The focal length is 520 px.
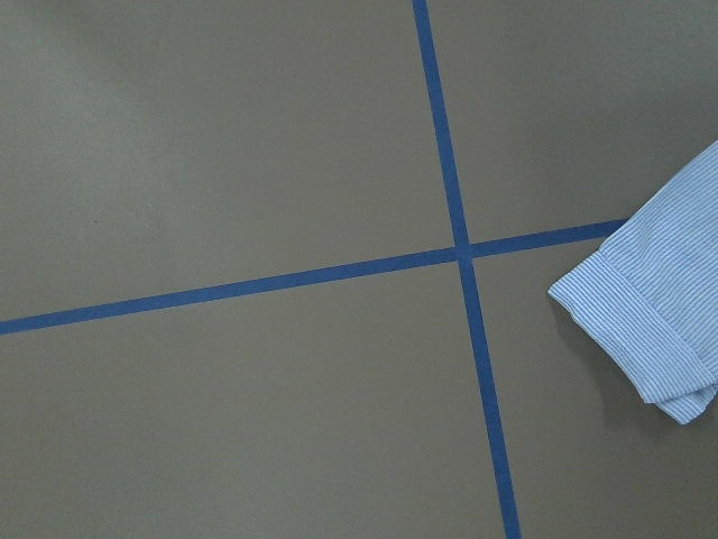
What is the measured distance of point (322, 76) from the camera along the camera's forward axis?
38.4cm

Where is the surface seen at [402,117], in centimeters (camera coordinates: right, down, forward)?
(3.0, -11.1, 37.4)

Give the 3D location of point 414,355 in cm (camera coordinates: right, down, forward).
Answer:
(3.7, 5.6, 35.4)

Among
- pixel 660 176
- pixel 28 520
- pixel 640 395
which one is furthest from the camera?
pixel 28 520

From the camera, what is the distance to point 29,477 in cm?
37.6

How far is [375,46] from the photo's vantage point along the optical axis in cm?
38.2

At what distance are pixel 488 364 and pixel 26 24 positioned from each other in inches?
17.55

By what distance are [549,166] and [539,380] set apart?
14.4 cm

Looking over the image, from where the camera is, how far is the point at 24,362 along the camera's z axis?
38.6 centimetres

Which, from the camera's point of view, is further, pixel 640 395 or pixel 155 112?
pixel 155 112

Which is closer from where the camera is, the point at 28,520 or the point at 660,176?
the point at 660,176

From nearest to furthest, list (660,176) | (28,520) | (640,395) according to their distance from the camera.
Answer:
(640,395) → (660,176) → (28,520)

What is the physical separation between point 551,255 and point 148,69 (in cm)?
32.9

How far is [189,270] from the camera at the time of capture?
1.244 feet

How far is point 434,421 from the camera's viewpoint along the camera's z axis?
34.8cm

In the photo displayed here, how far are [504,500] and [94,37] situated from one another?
1.492ft

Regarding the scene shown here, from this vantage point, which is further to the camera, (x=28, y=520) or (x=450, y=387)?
(x=28, y=520)

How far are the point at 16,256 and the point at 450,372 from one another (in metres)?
0.335

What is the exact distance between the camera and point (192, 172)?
1.270ft

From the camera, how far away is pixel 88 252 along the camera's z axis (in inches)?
15.34

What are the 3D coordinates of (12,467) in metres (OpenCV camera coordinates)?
(-0.253, 0.142, 0.378)

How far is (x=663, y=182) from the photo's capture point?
0.348 meters

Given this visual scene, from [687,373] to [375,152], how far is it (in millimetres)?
247
